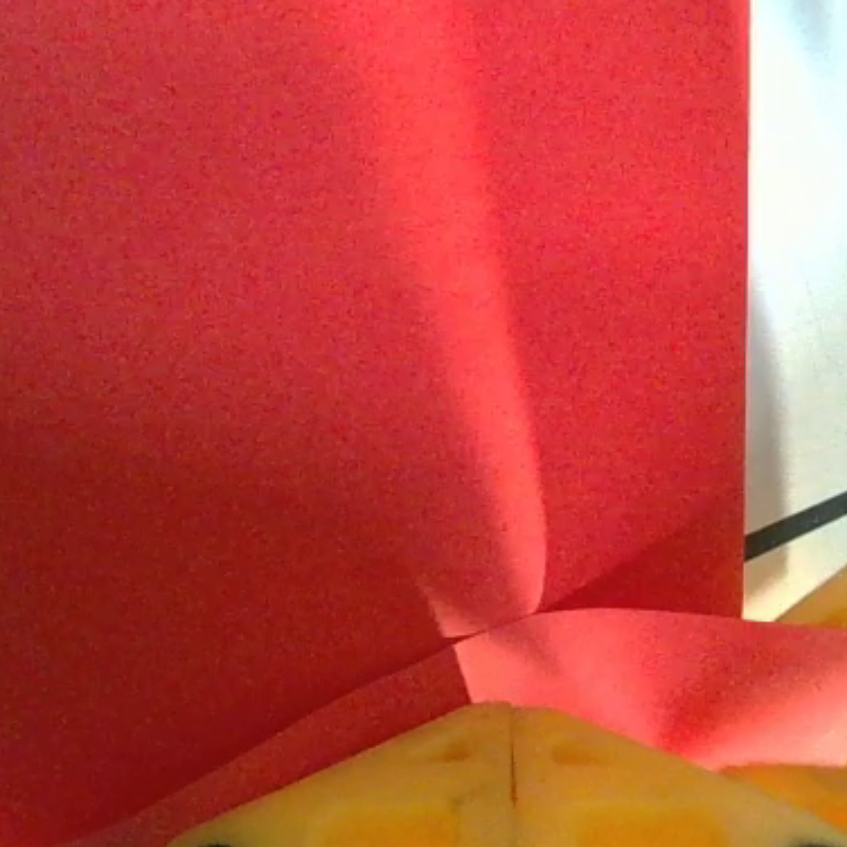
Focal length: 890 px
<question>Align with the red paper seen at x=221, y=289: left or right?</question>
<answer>Left</answer>
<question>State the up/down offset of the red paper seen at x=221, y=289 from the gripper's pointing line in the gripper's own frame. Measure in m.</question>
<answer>Up 0.051 metres</answer>
